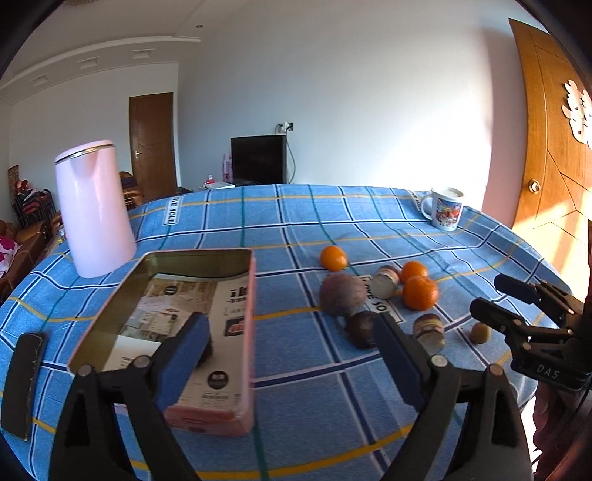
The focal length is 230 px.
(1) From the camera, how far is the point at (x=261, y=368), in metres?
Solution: Approx. 0.176 metres.
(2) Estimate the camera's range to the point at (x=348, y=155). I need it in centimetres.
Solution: Approx. 140.3 centimetres.
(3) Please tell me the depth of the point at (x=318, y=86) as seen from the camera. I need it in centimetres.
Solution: Approx. 132.3 centimetres.
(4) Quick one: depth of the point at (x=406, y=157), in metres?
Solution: Approx. 1.121 metres.
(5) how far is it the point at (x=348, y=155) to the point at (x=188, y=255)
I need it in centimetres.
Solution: Approx. 141.8 centimetres.
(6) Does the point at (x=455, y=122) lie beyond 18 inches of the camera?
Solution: Yes.
